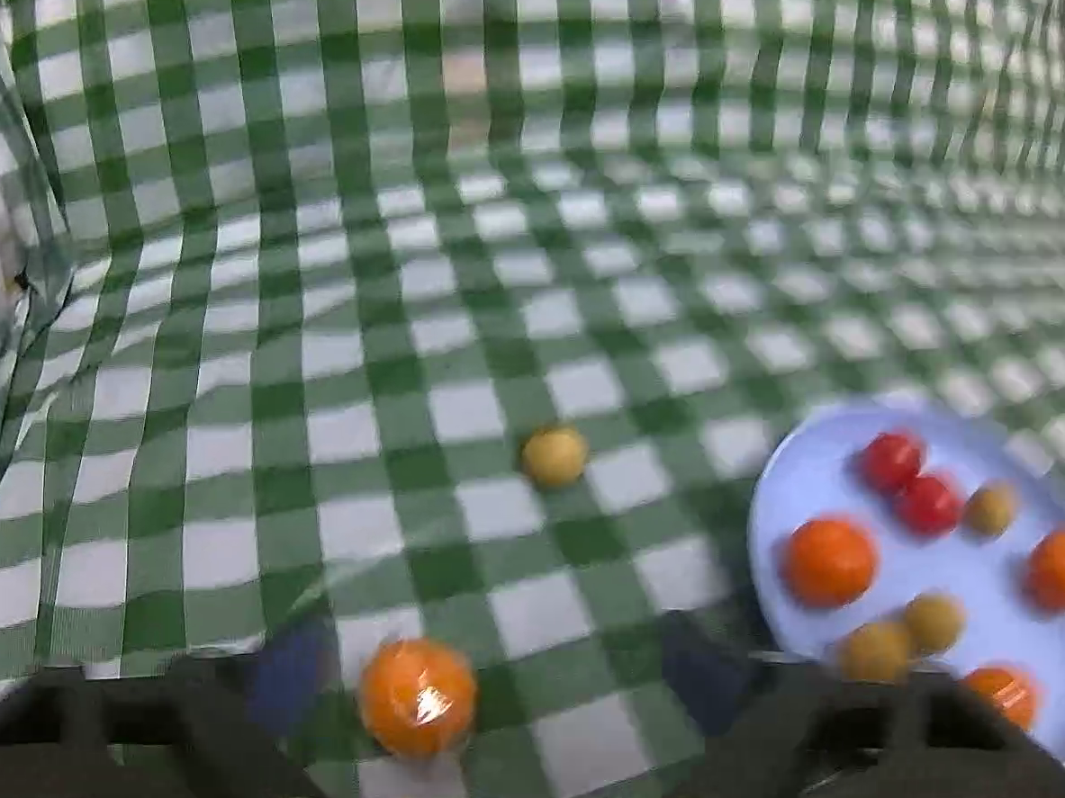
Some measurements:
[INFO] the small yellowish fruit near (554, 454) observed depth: 29.5 cm
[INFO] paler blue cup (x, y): not in this picture
